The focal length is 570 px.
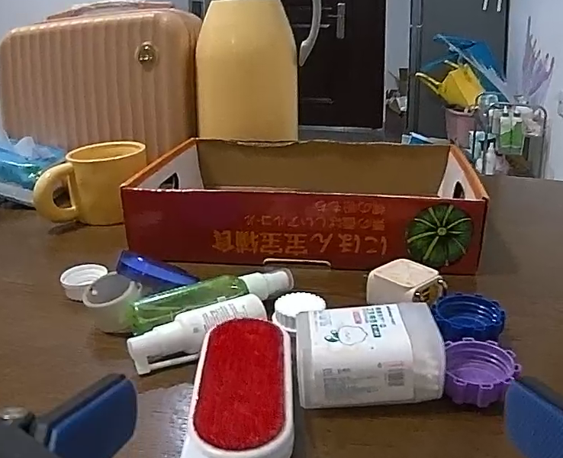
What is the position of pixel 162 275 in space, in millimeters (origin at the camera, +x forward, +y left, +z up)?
(414, 88, -34)

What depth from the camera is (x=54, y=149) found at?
2.383 feet

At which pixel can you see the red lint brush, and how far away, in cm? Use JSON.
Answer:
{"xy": [243, 395], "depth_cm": 28.8}

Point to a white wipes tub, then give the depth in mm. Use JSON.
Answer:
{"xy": [369, 356], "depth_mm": 301}

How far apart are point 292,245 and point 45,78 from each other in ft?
1.60

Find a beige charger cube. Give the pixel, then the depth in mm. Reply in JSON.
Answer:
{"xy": [403, 282], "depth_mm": 403}

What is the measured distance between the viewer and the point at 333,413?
0.32 metres

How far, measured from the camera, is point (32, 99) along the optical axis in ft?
2.49

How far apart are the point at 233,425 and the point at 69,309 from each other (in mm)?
230

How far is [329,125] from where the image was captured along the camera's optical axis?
494.5cm

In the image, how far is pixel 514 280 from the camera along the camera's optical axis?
47.2cm

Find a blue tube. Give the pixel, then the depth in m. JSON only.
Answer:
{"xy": [152, 269], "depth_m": 0.414}

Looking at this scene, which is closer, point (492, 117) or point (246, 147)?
point (246, 147)

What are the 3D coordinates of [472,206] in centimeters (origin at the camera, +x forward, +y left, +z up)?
(45.8, -16.0, 1.9)

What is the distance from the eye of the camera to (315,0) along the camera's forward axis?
70.6 cm

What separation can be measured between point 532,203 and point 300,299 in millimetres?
405

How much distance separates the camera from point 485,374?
1.016 ft

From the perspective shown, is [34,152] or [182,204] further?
[34,152]

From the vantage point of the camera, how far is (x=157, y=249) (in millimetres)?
520

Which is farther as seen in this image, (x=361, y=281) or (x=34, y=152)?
(x=34, y=152)

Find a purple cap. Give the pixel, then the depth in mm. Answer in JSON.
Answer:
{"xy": [480, 372], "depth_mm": 313}

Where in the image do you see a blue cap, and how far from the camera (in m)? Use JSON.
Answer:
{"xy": [468, 314], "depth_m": 0.391}

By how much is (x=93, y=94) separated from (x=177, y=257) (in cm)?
35.0
